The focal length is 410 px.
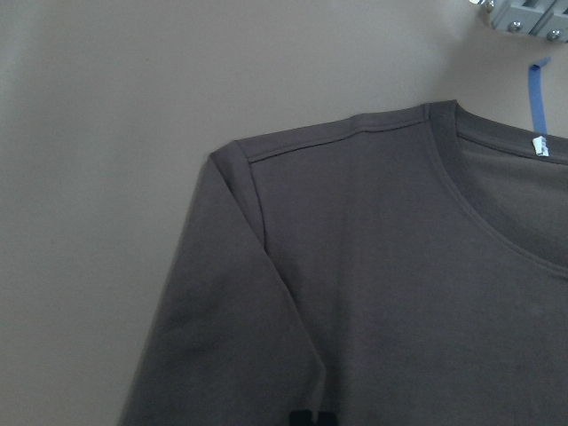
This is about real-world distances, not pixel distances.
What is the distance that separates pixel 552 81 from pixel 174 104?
27.9cm

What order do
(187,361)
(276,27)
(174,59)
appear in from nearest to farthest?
(187,361) < (174,59) < (276,27)

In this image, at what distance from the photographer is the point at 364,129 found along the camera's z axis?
0.895ft

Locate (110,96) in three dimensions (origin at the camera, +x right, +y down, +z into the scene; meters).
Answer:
(-0.111, -0.076, 0.263)

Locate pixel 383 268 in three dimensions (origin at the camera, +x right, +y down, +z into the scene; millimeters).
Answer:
(56, 30, 235)

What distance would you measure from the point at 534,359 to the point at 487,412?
4.1 centimetres

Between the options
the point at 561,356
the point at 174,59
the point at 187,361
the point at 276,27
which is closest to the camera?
the point at 187,361

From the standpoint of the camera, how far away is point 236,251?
0.23m

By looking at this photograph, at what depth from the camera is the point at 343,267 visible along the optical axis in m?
0.23

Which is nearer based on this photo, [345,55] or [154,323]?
[154,323]

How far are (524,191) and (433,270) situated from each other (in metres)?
0.09

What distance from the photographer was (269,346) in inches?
8.21

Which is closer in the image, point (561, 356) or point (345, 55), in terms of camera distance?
point (561, 356)

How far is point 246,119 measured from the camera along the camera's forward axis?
0.877ft

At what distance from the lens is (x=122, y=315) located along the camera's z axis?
0.21 metres

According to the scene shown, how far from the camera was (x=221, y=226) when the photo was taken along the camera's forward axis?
235 mm

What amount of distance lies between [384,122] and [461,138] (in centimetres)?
5.4

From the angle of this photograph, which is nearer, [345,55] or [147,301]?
[147,301]

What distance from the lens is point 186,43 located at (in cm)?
28.7

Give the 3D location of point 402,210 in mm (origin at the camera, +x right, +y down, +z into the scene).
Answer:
(72, -3, 251)

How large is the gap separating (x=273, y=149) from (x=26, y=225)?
0.479ft

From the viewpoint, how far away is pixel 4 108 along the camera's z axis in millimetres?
250
